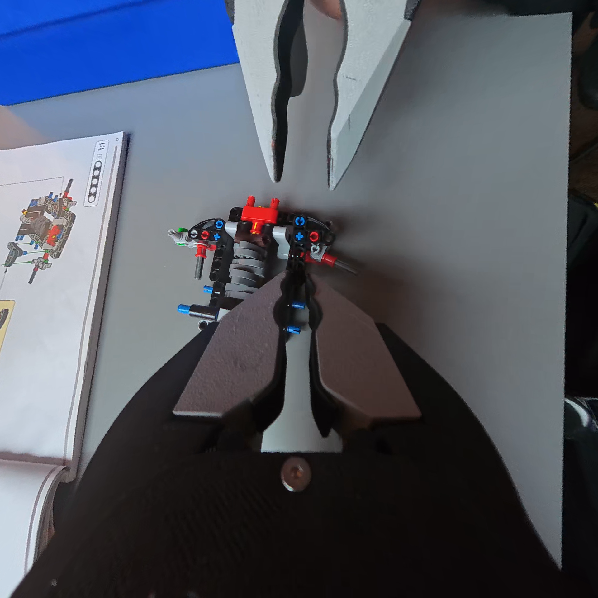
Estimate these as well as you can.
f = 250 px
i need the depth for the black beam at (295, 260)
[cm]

roughly 14.4 centimetres

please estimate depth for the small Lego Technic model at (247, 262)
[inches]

roughly 5.7 inches

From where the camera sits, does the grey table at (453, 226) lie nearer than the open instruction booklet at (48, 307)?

yes

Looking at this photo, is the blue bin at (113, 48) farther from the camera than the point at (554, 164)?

yes

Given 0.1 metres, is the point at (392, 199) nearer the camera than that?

no

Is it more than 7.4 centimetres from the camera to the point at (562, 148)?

yes

